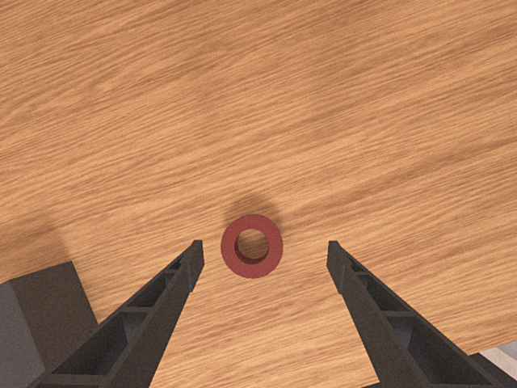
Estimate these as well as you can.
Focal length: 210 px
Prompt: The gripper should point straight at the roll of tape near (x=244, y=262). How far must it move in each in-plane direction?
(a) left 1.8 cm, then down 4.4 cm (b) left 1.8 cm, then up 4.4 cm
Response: (a)

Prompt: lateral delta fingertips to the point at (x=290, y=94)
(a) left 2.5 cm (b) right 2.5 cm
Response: (b)

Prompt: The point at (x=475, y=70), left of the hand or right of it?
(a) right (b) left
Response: (a)

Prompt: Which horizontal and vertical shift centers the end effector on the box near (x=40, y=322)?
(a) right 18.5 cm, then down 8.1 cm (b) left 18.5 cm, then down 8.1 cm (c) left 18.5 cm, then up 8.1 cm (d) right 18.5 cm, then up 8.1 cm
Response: (b)

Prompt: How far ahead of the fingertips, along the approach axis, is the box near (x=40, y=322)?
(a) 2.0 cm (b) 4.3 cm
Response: (a)

